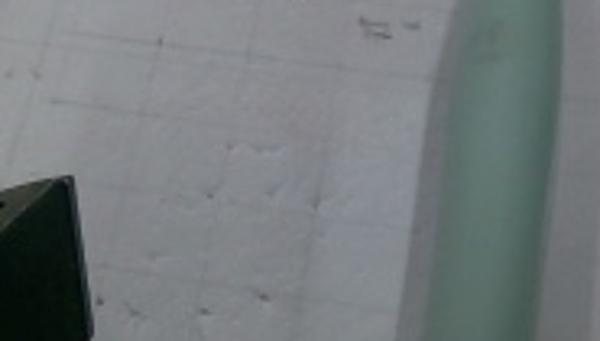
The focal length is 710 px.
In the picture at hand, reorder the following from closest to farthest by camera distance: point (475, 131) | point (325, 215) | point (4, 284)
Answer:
1. point (4, 284)
2. point (475, 131)
3. point (325, 215)

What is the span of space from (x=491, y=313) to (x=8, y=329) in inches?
3.68

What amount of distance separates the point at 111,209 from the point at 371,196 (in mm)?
64

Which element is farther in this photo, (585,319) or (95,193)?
(95,193)

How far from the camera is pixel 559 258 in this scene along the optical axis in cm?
16.3

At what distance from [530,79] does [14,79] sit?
5.15 inches

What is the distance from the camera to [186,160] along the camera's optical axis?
0.587 feet

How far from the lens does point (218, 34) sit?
187 mm

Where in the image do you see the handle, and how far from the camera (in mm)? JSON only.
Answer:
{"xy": [494, 183], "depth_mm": 146}

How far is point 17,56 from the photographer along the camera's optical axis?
19.1 centimetres

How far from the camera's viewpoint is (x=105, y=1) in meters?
0.193

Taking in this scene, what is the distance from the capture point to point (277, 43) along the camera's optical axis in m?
0.185

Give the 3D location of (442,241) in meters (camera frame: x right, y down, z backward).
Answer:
(0.030, 0.015, -0.147)

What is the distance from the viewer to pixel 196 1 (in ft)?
0.624

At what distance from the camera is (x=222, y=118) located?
181 mm

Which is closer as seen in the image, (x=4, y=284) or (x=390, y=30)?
(x=4, y=284)

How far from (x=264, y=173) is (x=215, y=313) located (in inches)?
1.40

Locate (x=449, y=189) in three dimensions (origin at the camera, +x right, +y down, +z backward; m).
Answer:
(0.032, 0.004, -0.151)
